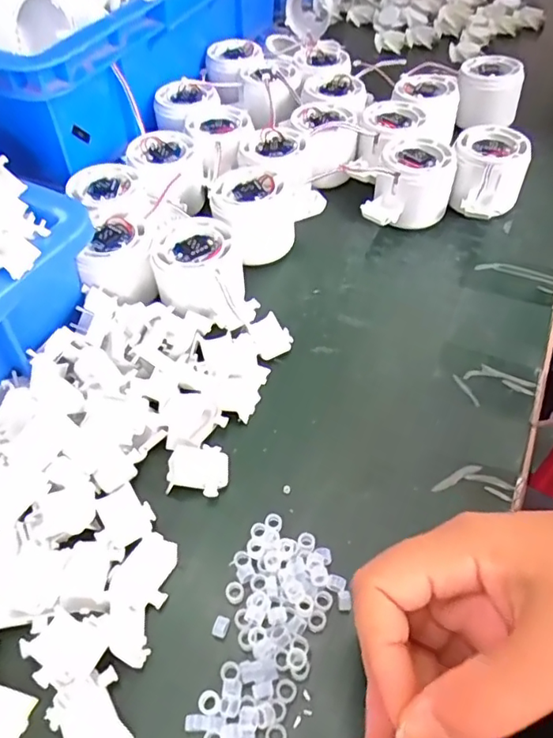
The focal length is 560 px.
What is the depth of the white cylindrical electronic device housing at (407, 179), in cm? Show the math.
Endpoints: (430, 138), (395, 227)
Physical size ≈ 7.5 cm
Size in pixels = √((430 − 395)² + (227 − 138)²) = 96 px
Depth = focal length × physical size ÷ size in pixels = 560 × 7.5 ÷ 96 = 43.8 cm
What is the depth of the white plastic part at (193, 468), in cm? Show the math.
Endpoints: (167, 474), (228, 473)
Physical size ≈ 3.4 cm
Size in pixels = √((228 − 167)² + (474 − 473)²) = 61 px
Depth = focal length × physical size ÷ size in pixels = 560 × 3.4 ÷ 61 = 31.2 cm
